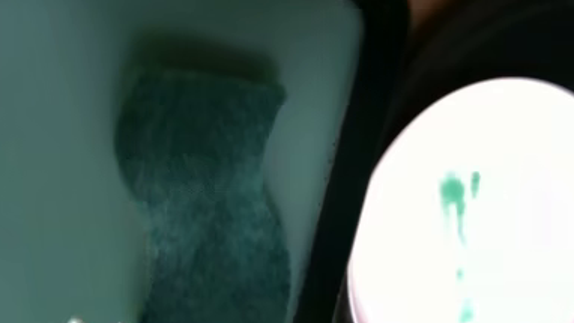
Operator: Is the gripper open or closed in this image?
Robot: It cannot be determined
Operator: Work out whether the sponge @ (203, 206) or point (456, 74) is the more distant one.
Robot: point (456, 74)
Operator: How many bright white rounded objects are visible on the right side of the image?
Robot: One
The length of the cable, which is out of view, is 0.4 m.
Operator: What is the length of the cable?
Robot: The length of the cable is 0.4 m.
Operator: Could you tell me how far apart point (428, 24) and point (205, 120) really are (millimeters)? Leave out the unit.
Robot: 131
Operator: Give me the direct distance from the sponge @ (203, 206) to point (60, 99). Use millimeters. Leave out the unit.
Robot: 75
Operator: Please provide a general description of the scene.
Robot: A dark teal, wavy-edged piece that resembles a cloth or sponge lies on a pale grey-green surface with a dark border. To the right, a bright white rounded object bears several green marks. The image is somewhat blurred, and the area around the white object is very dark.
